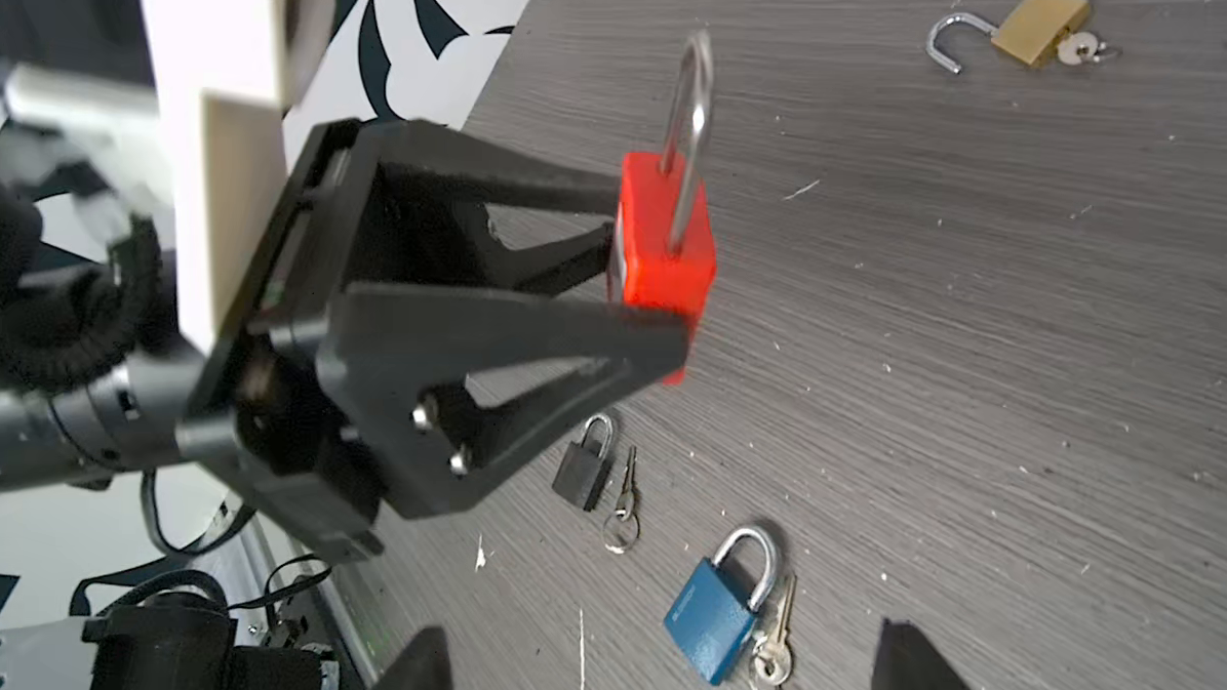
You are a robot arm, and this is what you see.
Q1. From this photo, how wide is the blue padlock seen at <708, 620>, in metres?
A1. 0.03 m

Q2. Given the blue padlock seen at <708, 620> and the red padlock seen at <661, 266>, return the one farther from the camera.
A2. the blue padlock

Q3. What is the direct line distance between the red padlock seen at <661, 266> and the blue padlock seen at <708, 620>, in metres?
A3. 0.22 m

